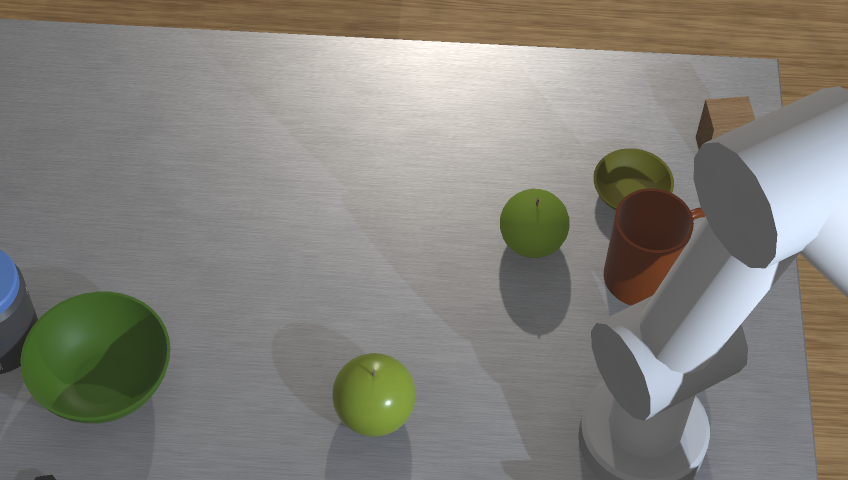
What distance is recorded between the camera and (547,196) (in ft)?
5.17

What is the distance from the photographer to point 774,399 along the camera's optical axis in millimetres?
1523

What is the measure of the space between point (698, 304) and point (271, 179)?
0.60 metres

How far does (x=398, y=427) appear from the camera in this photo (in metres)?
1.47

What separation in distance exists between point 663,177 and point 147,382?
568mm

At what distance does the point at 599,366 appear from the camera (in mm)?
1374

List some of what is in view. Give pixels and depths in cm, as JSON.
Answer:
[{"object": "mug", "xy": [651, 230], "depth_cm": 159.1}]

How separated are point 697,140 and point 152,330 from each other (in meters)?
0.61

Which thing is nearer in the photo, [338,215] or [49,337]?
[49,337]

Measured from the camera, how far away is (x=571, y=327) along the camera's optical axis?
5.130 ft

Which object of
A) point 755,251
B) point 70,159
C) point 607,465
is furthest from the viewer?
point 70,159

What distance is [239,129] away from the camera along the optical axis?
5.555 ft

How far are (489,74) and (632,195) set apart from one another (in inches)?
11.11

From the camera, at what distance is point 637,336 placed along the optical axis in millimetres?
1304

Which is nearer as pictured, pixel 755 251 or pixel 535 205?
pixel 755 251

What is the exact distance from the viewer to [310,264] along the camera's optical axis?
159.9 cm

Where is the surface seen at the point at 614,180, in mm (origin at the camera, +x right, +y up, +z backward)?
(199, 62, -1660)

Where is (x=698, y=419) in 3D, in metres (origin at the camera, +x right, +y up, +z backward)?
(0.254, -0.166, -1.470)
